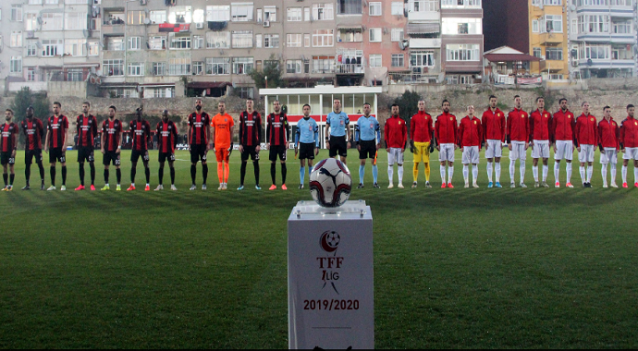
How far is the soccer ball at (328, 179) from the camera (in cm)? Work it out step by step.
Endpoints: (330, 157), (330, 208)
True size ≈ 32.3 cm
Size in pixels = 208 - 157 = 51 px
Focal length ≈ 540 px
Distance = focal length × true size / size in pixels = 540 × 32.3 / 51 = 342.0 cm
